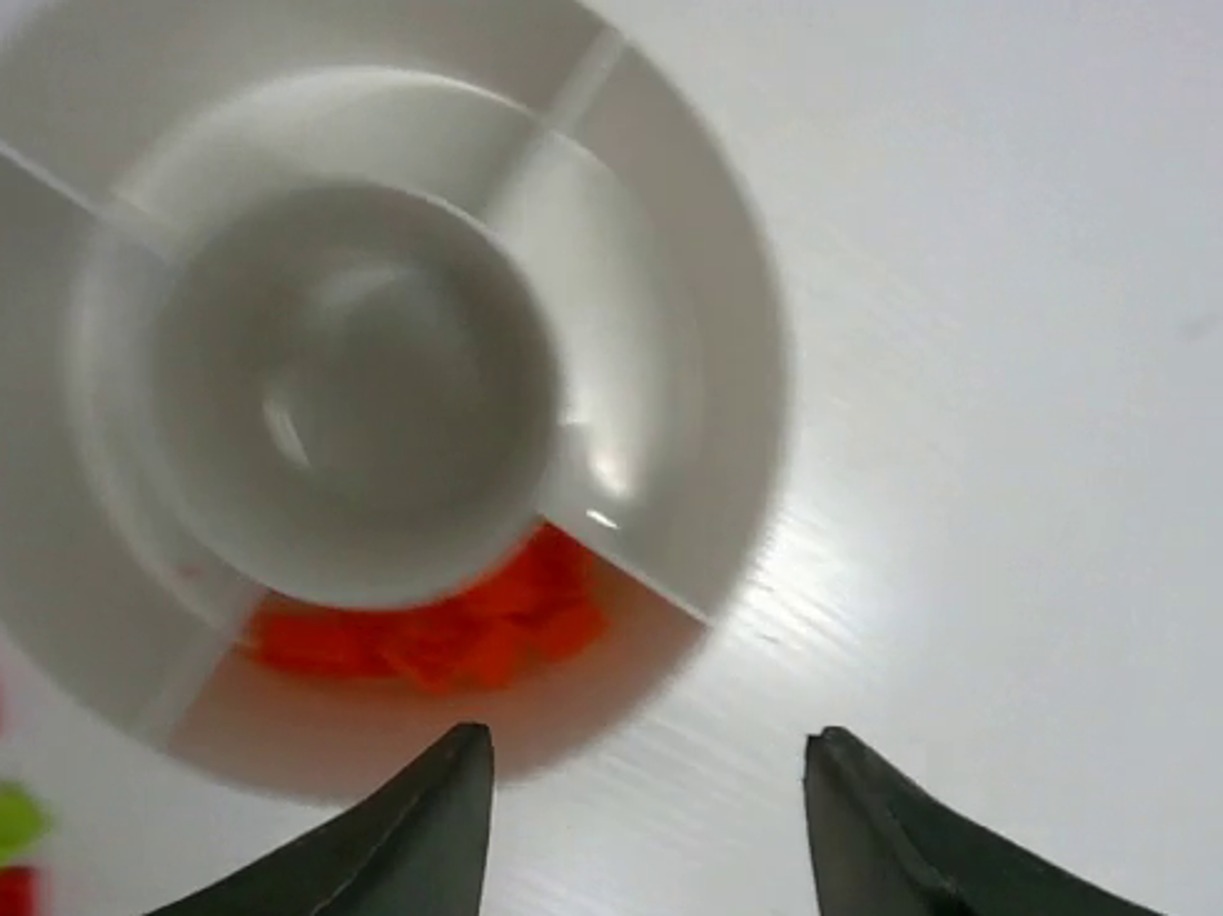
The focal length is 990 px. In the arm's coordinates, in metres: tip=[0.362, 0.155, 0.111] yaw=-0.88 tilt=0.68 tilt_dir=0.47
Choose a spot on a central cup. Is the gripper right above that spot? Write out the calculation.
Central cup: at (355, 363)
Going straight down, the gripper lands at: (594, 639)
Error right in the picture ≈ -0.051 m
Error up in the picture ≈ 0.060 m
Picture right, in the arm's axes = (cos(yaw), sin(yaw)) = (cos(-0.88), sin(-0.88)) = (0.637, -0.771)
Picture up, in the arm's axes = (-sin(yaw), cos(yaw)) = (0.771, 0.637)
Move = error right · picture right + error up · picture up = -0.051 · (0.637, -0.771) + 0.060 · (0.771, 0.637) = (0.014, 0.078) m
Goal = tip + move = (0.362, 0.155) + (0.014, 0.078) = (0.376, 0.233) m
Length of the move = √(0.014² + 0.078²) = 0.079 m
Lined up (within 0.02 m)? 0.079 ≥ 0.02, so no
